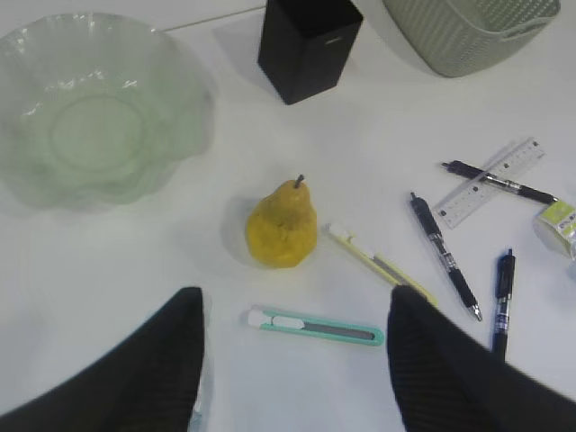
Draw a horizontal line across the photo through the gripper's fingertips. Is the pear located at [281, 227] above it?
Yes.

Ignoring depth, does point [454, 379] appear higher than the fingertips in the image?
No.

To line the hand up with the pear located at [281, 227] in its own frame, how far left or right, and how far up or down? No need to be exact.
Go 1 cm to the left and 9 cm down.

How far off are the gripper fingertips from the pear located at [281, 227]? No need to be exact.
I'd put it at 26 cm.

